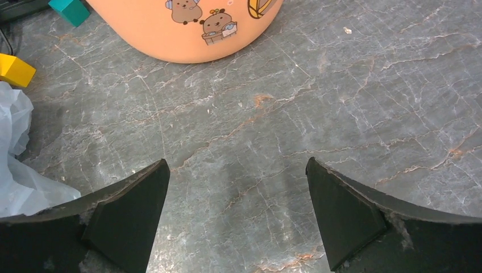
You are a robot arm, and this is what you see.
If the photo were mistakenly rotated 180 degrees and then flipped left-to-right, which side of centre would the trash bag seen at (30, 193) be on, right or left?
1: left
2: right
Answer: 1
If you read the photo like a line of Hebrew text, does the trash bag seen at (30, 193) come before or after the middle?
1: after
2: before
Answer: 1
